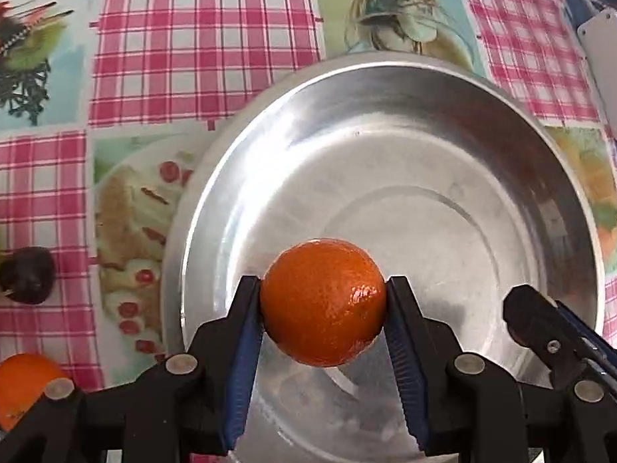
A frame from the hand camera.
the round orange mandarin at [324, 303] range from camera: 9.9 centimetres
the round orange mandarin at [324, 303] aperture needed: 3.3 centimetres
the round steel bowl at [555, 153] distance from lens: 20.7 centimetres
